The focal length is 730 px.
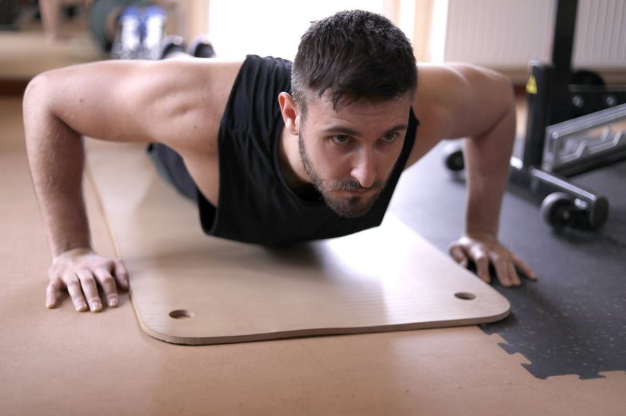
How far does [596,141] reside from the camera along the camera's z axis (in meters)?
3.07

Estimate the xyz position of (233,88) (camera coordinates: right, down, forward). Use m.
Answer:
(-0.17, -0.25, 1.53)

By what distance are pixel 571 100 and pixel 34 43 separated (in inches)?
108

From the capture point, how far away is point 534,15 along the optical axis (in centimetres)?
416

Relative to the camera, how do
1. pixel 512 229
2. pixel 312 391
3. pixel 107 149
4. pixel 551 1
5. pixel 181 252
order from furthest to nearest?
1. pixel 551 1
2. pixel 107 149
3. pixel 512 229
4. pixel 181 252
5. pixel 312 391

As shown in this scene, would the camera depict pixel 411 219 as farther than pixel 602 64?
No

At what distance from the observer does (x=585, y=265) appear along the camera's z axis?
6.19 ft

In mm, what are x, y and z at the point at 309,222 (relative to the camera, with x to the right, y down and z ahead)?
(-7, 33, 1655)

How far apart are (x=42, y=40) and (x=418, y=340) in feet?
10.5

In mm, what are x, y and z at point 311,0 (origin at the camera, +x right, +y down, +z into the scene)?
(-6, -1197, 4219)

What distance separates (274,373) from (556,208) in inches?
46.2

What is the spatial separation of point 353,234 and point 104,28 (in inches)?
93.9

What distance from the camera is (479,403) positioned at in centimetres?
123

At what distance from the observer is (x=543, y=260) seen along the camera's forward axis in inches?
75.9

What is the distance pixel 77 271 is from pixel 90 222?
498mm

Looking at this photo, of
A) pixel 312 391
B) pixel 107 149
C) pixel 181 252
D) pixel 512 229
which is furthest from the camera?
pixel 107 149

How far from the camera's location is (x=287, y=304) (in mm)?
1550

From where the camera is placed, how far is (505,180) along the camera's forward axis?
189 cm

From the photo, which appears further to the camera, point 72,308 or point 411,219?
point 411,219

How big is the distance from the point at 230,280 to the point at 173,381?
0.43 m

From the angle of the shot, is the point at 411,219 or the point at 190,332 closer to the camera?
the point at 190,332

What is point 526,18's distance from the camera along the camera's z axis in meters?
4.16

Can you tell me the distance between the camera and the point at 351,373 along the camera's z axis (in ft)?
4.31
